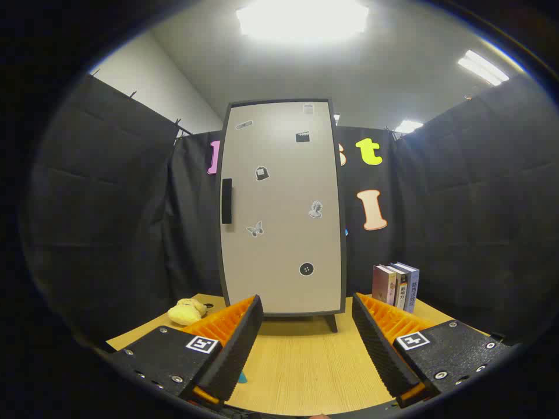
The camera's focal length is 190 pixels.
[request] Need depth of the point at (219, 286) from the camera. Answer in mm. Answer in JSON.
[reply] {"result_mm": 1142}
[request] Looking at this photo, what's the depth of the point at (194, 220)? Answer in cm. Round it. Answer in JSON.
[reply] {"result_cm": 122}
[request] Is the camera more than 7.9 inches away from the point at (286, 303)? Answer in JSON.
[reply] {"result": true}
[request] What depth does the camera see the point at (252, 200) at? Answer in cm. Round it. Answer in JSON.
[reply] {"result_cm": 53}
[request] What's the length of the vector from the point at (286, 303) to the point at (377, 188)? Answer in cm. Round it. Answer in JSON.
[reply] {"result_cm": 107}
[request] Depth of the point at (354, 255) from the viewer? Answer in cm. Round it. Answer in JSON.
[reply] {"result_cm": 114}
